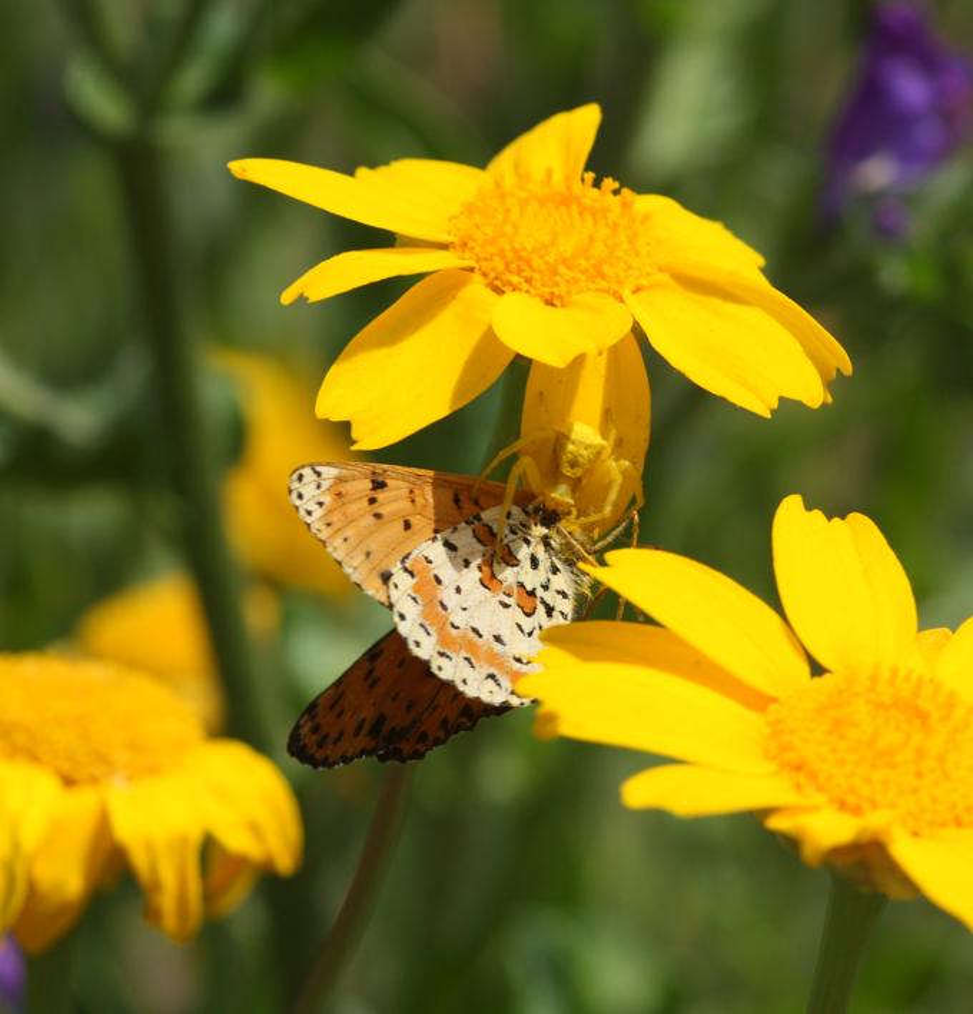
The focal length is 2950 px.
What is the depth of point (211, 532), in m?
0.359
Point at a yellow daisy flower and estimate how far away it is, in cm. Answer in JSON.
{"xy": [540, 281], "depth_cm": 23.8}
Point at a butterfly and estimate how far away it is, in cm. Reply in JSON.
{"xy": [431, 602], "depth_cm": 22.6}
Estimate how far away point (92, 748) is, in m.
0.271
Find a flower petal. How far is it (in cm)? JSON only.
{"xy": [646, 712], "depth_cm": 21.6}
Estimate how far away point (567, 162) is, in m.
0.264
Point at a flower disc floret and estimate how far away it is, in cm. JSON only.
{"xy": [555, 238], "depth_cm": 24.3}
